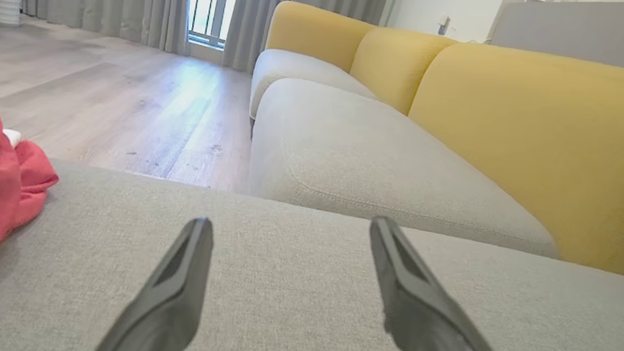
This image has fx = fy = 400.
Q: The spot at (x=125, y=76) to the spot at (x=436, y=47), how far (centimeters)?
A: 171.2 cm or so.
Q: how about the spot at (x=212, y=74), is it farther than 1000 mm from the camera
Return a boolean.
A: True
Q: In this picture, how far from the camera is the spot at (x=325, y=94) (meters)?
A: Roughly 1.354 m.
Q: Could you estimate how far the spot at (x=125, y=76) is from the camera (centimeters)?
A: Depth: 230.7 cm.
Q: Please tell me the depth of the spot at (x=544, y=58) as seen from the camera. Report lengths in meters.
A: About 1.121 m.
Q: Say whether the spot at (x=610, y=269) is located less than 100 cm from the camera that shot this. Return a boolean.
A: True
